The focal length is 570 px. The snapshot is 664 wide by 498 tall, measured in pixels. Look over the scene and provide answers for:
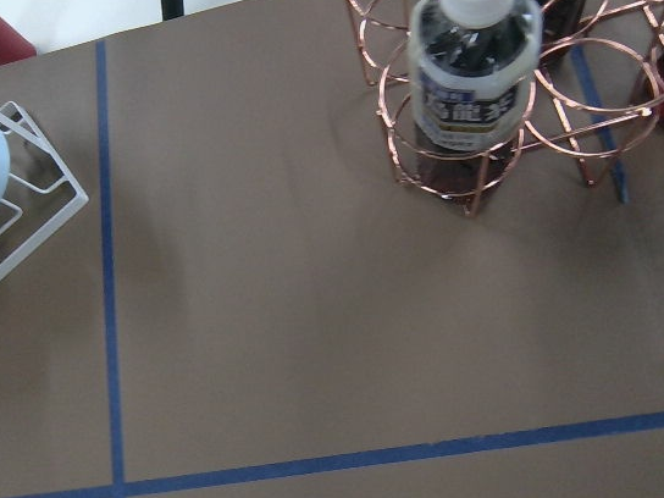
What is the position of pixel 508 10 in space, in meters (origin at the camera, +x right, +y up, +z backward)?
(0.073, 0.099, -0.238)

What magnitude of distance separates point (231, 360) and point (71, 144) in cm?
25.2

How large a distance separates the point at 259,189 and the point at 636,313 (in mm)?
289

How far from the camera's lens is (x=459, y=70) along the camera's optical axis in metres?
0.257

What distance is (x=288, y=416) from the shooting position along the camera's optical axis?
408mm

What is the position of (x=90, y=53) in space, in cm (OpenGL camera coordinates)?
(-22.6, 18.4, -53.2)

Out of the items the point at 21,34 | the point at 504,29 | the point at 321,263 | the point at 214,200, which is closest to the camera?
the point at 504,29

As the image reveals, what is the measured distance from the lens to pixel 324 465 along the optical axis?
394 mm

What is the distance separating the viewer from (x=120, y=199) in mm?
484

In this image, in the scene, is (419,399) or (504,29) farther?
(419,399)

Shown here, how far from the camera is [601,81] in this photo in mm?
430

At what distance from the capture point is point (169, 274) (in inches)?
17.96

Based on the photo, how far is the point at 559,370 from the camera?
38.2 cm

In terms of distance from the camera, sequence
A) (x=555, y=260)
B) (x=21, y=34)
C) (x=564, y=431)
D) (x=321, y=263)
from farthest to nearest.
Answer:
(x=21, y=34), (x=321, y=263), (x=555, y=260), (x=564, y=431)

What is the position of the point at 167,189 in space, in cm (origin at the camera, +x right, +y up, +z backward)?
(-13.8, 5.0, -47.7)

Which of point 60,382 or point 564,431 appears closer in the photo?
point 564,431

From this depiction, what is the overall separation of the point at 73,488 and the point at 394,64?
0.417m

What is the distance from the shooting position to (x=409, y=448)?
387mm

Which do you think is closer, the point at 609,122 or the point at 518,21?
the point at 518,21

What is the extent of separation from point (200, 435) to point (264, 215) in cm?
17.4

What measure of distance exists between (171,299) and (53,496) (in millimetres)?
173

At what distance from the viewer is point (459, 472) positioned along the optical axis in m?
0.377

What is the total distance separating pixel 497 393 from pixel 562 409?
0.042m
